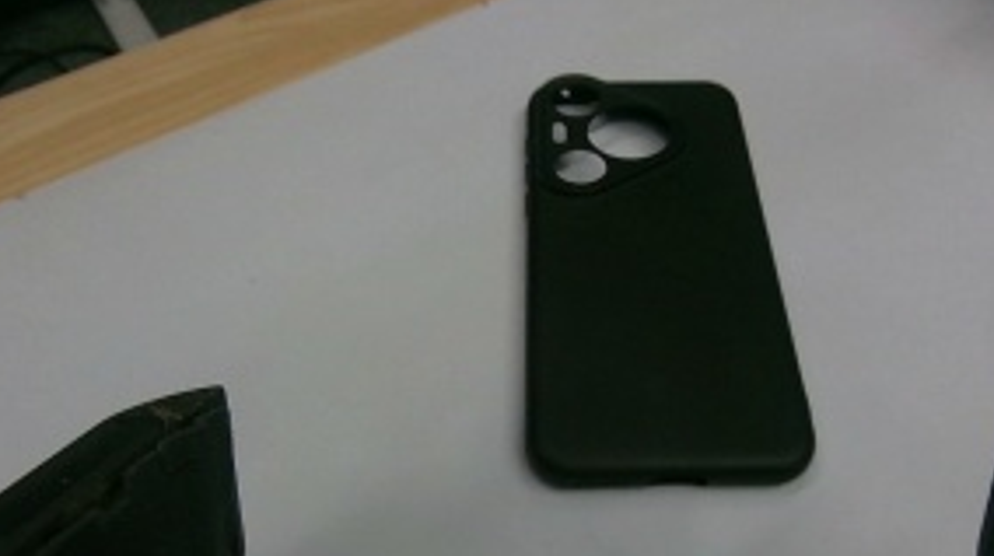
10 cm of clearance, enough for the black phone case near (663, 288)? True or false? True
